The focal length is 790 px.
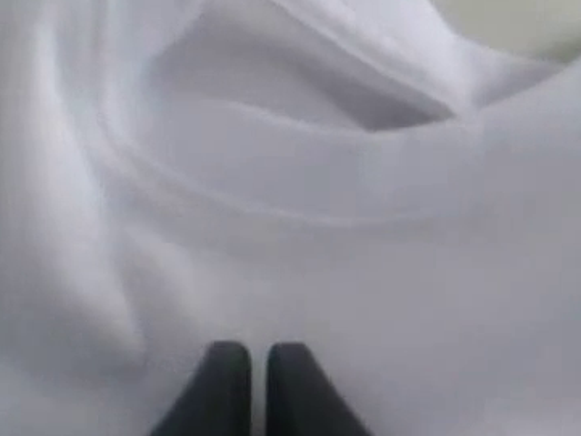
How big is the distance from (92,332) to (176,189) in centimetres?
2.8

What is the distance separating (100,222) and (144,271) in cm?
1.1

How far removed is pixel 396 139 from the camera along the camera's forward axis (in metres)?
0.153

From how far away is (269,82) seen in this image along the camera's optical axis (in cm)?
14.6

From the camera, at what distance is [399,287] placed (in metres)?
0.151

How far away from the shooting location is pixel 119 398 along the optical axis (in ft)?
0.413

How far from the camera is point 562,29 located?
0.592 ft

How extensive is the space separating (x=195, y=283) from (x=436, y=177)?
5.3 centimetres

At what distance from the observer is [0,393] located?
119mm

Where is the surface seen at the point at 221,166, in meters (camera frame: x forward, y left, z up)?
(0.139, 0.012, 0.009)

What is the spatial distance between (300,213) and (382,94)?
2.9 centimetres

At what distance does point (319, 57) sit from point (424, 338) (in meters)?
0.056

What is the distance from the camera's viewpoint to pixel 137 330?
0.128 meters

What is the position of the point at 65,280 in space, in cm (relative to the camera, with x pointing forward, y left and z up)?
(12.2, 3.5, -1.0)

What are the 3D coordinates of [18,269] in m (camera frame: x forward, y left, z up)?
(0.120, 0.041, -0.008)

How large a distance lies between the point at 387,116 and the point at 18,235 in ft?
0.240

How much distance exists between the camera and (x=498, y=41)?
172mm

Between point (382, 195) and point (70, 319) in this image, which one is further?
point (382, 195)

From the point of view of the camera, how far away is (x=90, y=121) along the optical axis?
0.421ft
